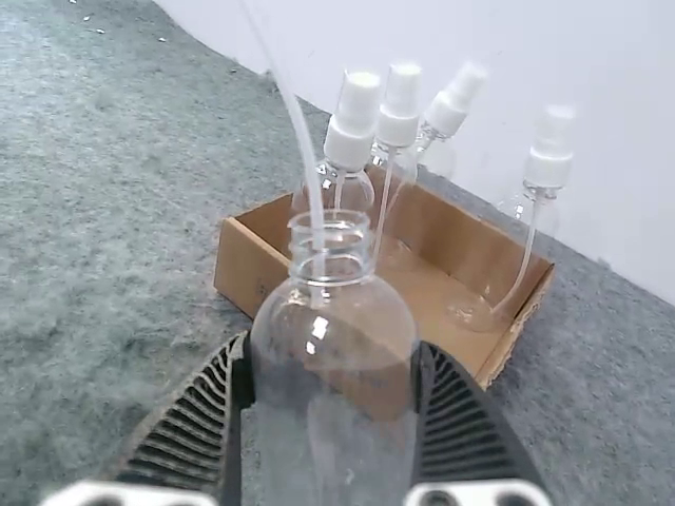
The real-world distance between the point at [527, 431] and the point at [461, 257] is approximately 126 millimeters.
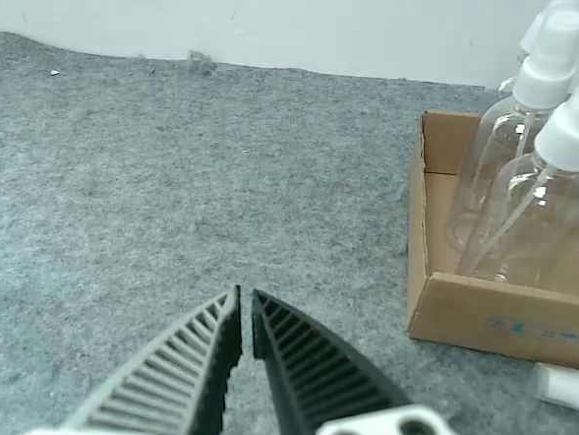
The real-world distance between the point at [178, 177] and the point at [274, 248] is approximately 98 millimeters.
